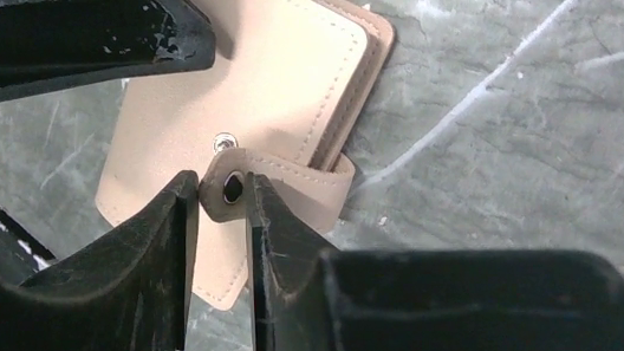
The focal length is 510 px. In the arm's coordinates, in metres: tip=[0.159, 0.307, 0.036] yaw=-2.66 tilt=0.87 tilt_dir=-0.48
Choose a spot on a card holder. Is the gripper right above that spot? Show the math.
Card holder: pixel (252, 116)
Where the gripper would land: (222, 184)
Offset right in the picture ≈ 0.003 m
Offset up in the picture ≈ 0.019 m
Picture right, in the arm's axes = (cos(yaw), sin(yaw)) = (cos(-2.66), sin(-2.66)) = (-0.886, -0.463)
Picture up, in the arm's axes = (-sin(yaw), cos(yaw)) = (0.463, -0.886)
Move = offset right × picture right + offset up × picture up = 0.003 × (-0.886, -0.463) + 0.019 × (0.463, -0.886) = (0.006, -0.018) m
New position = tip + move = (0.159, 0.307) + (0.006, -0.018) = (0.165, 0.289) m
Distance to move = √(0.006² + (-0.018)²) = 0.019 m
Lined up (within 0.02 m)? 0.019 < 0.02, so yes
